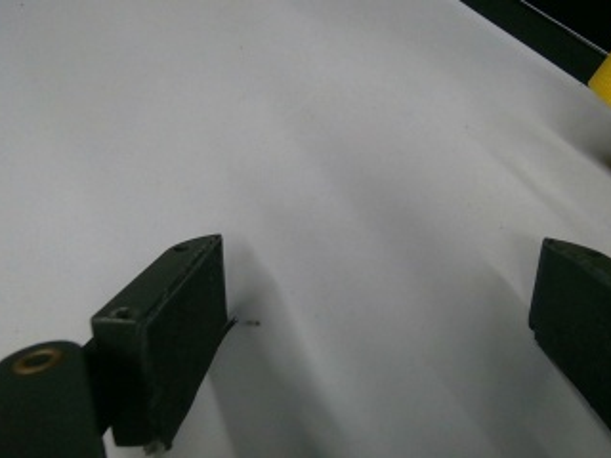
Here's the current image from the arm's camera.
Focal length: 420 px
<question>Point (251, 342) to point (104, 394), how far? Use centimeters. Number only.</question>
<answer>4.2</answer>
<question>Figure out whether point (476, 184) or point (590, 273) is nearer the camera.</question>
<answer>point (590, 273)</answer>
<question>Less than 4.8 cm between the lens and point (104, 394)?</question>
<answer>No.</answer>
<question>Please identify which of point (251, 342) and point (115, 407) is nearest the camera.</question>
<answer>point (115, 407)</answer>
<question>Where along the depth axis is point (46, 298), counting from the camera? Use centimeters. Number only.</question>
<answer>11.3</answer>
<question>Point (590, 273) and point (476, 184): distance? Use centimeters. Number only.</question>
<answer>5.5</answer>
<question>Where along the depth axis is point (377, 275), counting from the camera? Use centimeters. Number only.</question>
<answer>10.8</answer>
